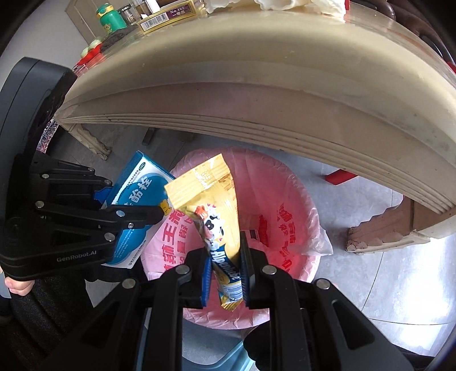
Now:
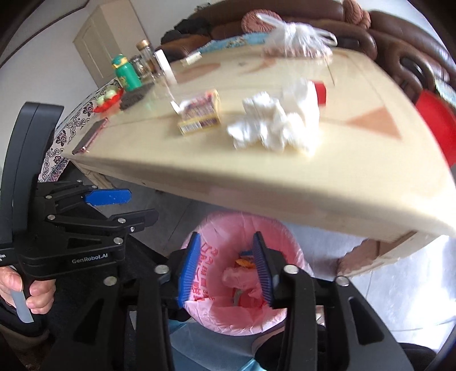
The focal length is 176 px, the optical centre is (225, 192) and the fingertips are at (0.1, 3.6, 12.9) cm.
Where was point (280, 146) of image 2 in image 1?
[285, 5]
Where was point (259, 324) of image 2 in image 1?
[248, 316]
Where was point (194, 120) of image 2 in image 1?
[159, 11]
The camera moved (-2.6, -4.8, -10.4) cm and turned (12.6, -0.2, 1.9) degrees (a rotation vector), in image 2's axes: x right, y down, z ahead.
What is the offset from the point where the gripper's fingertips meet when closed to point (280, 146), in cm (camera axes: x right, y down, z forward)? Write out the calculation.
Same point in image 1: (285, 5)
Lens distortion: too large to triangulate
Depth by eye ≈ 17.5 cm
Right of the camera ≈ 5.7 cm
Down from the camera ≈ -4.9 cm
From the fingertips = (right, down, depth) - fingertips = (5.7, -4.9, 17.5) - (0.1, 3.6, 12.9) = (5.6, -8.5, 4.6) cm
Would closing now pinch that exact spot? no
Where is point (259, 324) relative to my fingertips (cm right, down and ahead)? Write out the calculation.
Same point in image 1: (248, 316)
Lens distortion: too large to triangulate
Depth by eye ≈ 23.9 cm
Right of the camera ≈ 5.9 cm
Down from the camera ≈ 22.9 cm
From the fingertips = (right, down, depth) - fingertips = (5.9, 22.9, 23.9) - (0.1, 3.6, 12.9) = (5.8, 19.3, 11.0) cm
Would closing now pinch that exact spot? no
